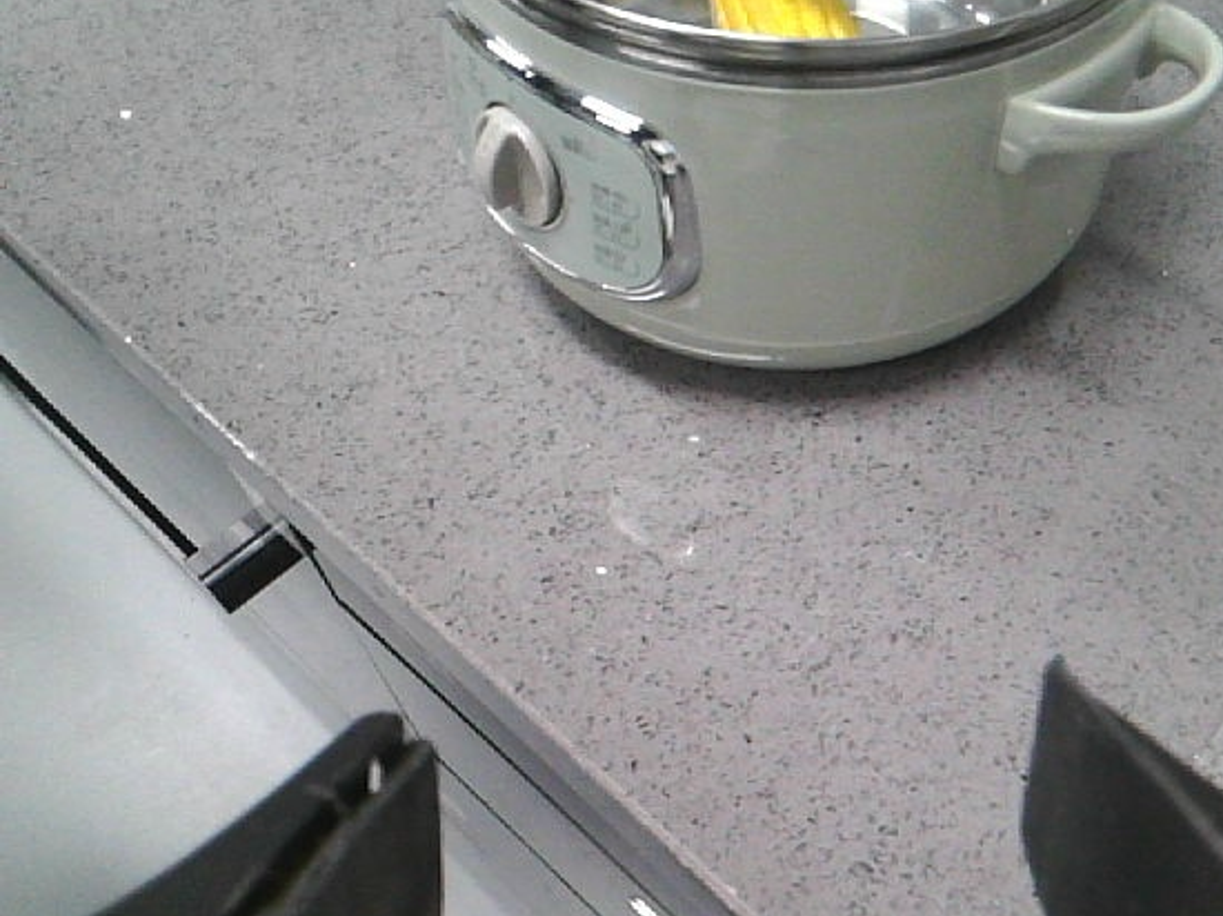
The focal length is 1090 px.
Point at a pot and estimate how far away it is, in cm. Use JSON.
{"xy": [748, 198], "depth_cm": 32.3}
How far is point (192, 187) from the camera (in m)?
0.48
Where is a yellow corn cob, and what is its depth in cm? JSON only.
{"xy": [792, 18], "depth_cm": 38.2}
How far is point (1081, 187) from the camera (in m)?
0.36
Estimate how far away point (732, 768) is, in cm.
32.4
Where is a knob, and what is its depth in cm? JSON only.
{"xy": [516, 174], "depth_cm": 34.8}
